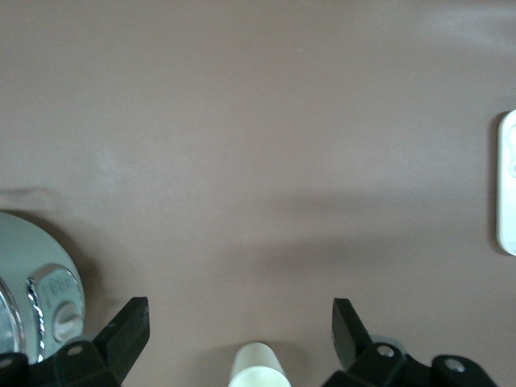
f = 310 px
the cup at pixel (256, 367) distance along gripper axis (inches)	7.2
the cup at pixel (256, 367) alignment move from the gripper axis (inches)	right by 0.2, then down by 6.0
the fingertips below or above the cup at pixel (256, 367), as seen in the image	above
